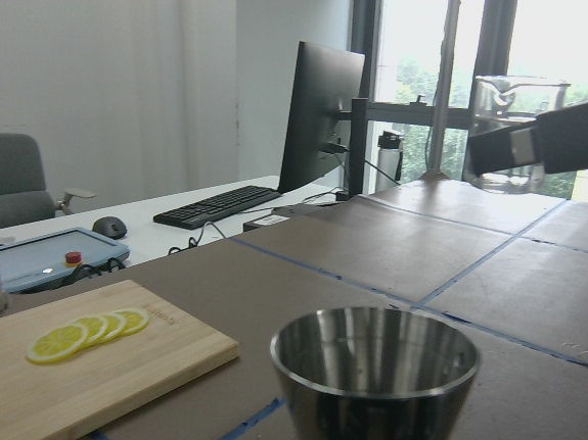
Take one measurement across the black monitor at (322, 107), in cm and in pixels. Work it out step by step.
Physical size: about 31.7 cm
Opposite edges: (312, 181), (332, 48)
Apparent size = sqrt((332 - 312)^2 + (181 - 48)^2) = 134 px
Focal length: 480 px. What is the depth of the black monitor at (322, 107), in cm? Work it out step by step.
Distance = focal length * physical size / apparent size = 480 * 31.7 / 134 = 113.6 cm
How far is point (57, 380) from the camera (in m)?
0.442
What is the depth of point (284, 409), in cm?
44.1
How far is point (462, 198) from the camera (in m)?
1.213
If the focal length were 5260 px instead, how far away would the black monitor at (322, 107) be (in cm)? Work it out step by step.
Distance = focal length * physical size / apparent size = 5260 * 31.7 / 134 = 1244.3 cm
